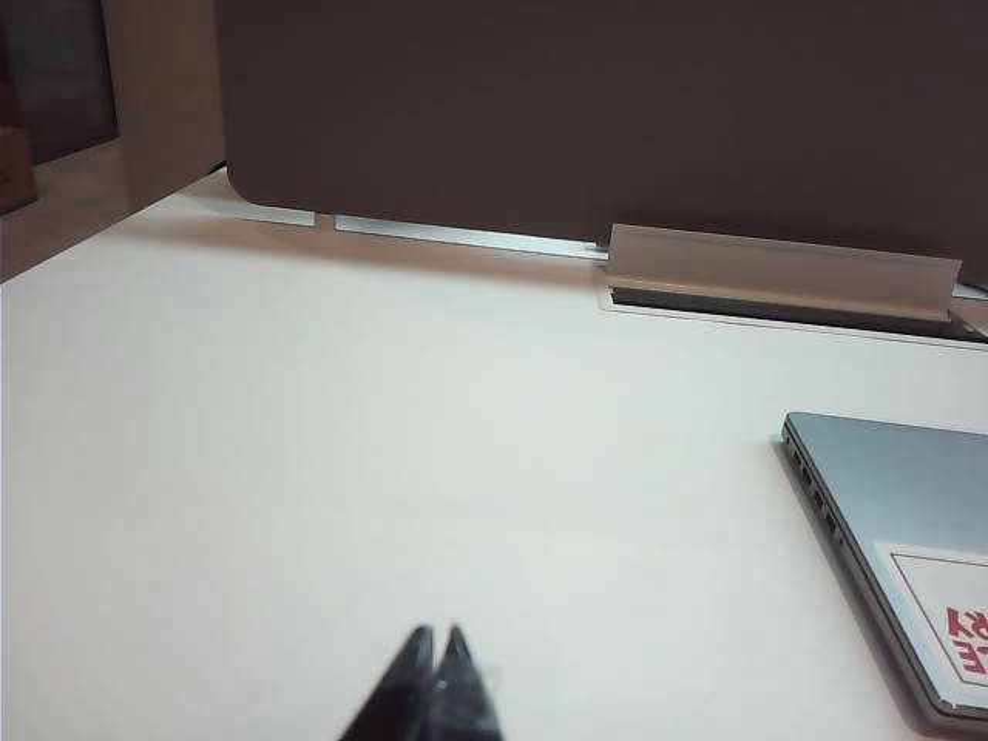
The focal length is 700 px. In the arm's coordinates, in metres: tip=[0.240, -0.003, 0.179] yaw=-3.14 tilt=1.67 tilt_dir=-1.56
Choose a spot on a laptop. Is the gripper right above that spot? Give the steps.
Laptop: at (911, 511)
Going straight down, the gripper lands: below the image
Offset right in the image ≈ 0.238 m
Offset up in the image ≈ 0.250 m
Image right, in the arm's axes = (cos(yaw), sin(yaw)) = (cos(-3.14), sin(-3.14)) = (-1.000, -0.002)
Image up, in the arm's axes = (-sin(yaw), cos(yaw)) = (0.002, -1.000)
Move = offset right · image right + offset up · image up = 0.238 · (-1.000, -0.002) + 0.250 · (0.002, -1.000) = (-0.237, -0.250) m
Target = tip + move = (0.240, -0.003) + (-0.237, -0.250) = (0.003, -0.253) m
Distance to move = √((-0.237)² + (-0.250)²) = 0.344 m
Lined up (within 0.02 m)? 0.344 ≥ 0.02, so no
